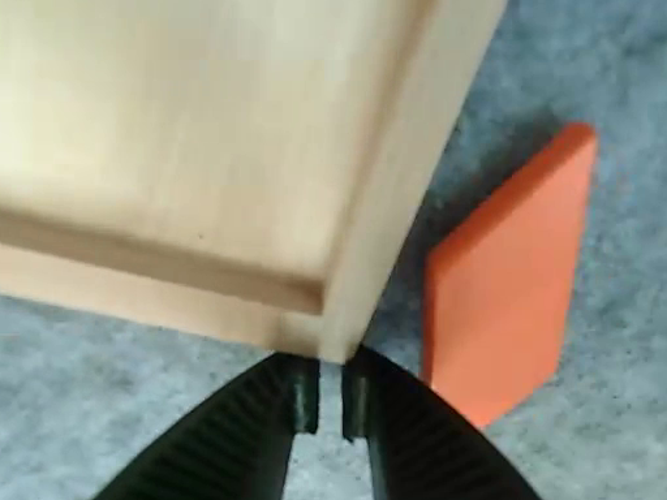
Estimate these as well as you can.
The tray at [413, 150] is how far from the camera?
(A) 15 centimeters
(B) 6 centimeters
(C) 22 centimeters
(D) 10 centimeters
(D) 10 centimeters
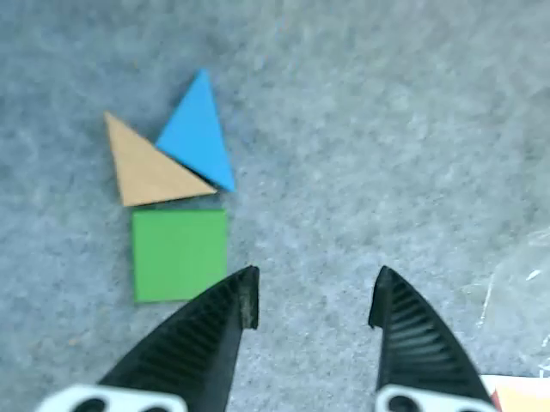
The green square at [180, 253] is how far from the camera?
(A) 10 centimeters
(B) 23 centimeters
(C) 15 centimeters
(C) 15 centimeters
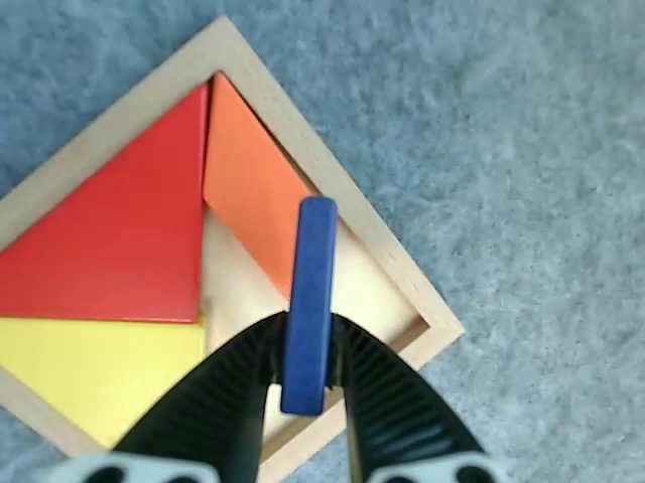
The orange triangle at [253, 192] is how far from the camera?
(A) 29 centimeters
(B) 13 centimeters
(B) 13 centimeters
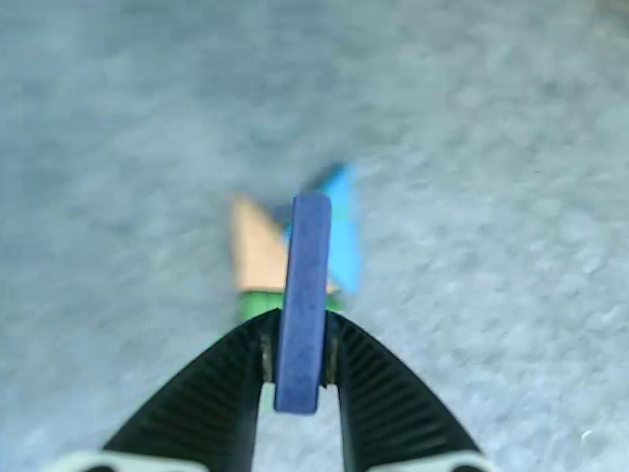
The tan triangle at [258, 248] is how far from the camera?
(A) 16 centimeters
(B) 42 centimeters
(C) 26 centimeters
(A) 16 centimeters
